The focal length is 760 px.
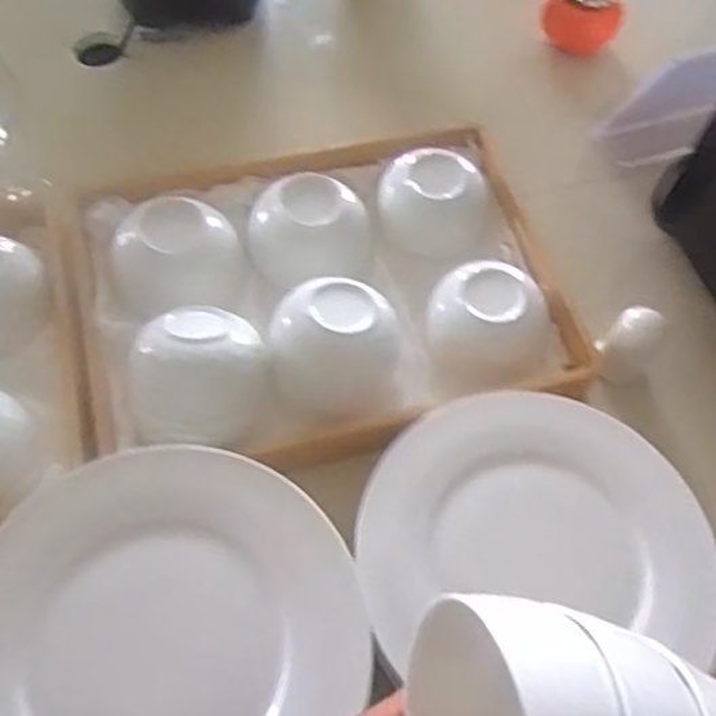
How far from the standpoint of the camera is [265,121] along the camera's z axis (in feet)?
3.075

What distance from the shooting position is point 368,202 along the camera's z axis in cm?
73.1

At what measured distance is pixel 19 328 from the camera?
0.636m

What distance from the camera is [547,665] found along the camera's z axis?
0.233 metres

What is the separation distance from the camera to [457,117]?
1023 millimetres

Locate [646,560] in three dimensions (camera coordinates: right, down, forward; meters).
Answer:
(0.203, 0.143, 0.538)

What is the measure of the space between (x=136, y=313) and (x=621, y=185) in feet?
1.673

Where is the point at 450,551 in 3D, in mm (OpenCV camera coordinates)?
(64, 134, 529)

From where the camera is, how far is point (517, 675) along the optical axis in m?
0.226

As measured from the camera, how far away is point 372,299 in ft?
1.989

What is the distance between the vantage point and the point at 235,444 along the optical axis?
57.7cm

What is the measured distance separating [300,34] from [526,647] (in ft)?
2.808

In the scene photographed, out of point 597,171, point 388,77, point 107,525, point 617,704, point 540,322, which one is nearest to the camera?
point 617,704

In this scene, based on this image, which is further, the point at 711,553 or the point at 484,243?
the point at 484,243

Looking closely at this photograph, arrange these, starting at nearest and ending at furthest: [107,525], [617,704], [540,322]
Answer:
[617,704] < [107,525] < [540,322]

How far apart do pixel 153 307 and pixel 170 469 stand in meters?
0.180

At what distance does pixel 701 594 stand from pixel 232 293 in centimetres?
45.0

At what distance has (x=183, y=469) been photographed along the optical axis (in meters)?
0.506

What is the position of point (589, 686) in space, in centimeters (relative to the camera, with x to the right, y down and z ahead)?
(7.1, 10.0, 23.3)

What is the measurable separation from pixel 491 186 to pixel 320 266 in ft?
0.643

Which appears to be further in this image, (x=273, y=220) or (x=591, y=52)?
(x=591, y=52)

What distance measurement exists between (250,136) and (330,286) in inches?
16.21

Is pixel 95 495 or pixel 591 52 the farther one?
pixel 591 52
